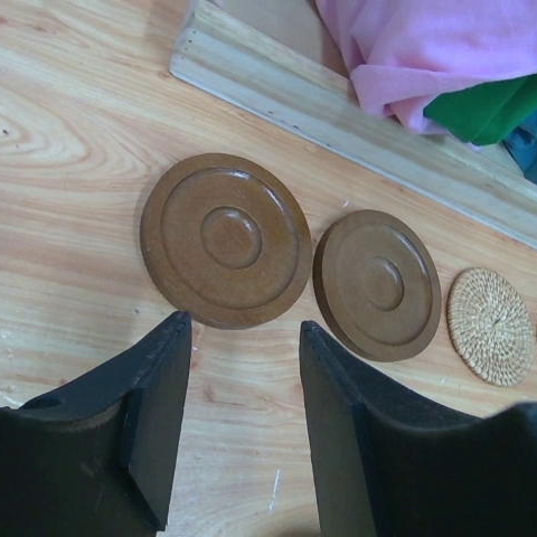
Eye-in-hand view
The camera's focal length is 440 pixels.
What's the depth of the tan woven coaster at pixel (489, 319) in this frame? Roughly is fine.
14 in
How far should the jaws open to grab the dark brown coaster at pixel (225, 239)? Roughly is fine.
4 in
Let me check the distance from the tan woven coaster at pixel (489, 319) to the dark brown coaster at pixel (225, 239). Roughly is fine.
9 in
